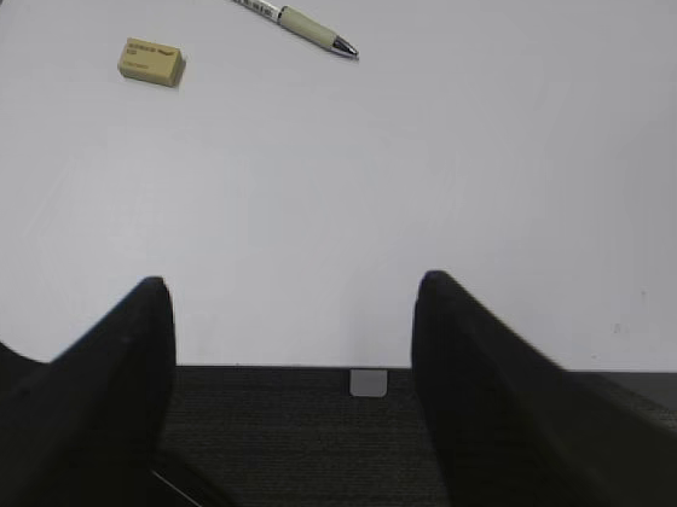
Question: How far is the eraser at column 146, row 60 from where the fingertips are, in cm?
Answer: 26.7 cm

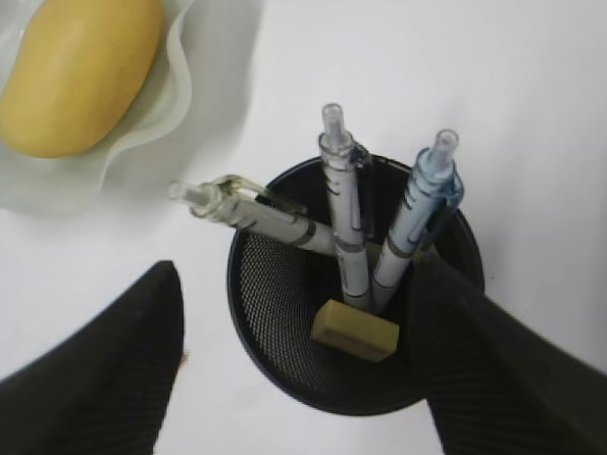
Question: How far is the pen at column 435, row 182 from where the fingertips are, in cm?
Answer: 4.8 cm

